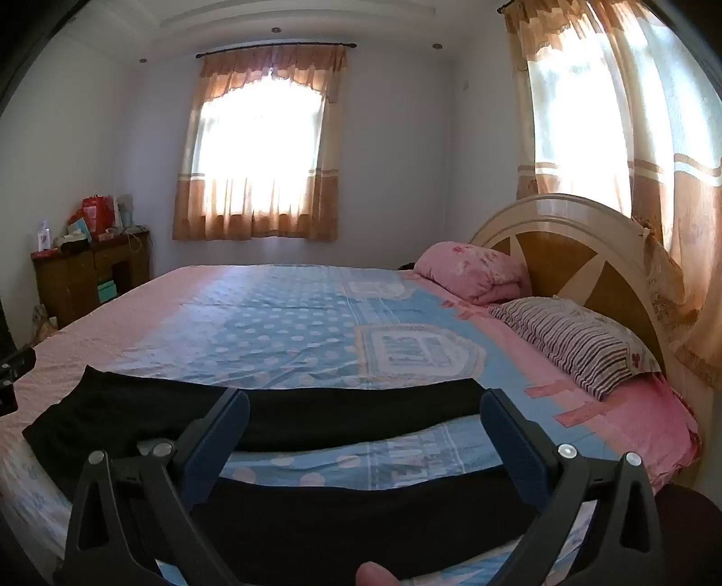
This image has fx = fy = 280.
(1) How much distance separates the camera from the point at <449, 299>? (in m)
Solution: about 1.098 metres
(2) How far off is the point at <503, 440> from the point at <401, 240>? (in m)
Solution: about 2.413 metres
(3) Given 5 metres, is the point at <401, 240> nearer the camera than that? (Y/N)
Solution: Y
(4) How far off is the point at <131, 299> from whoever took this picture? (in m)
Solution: about 0.794 metres
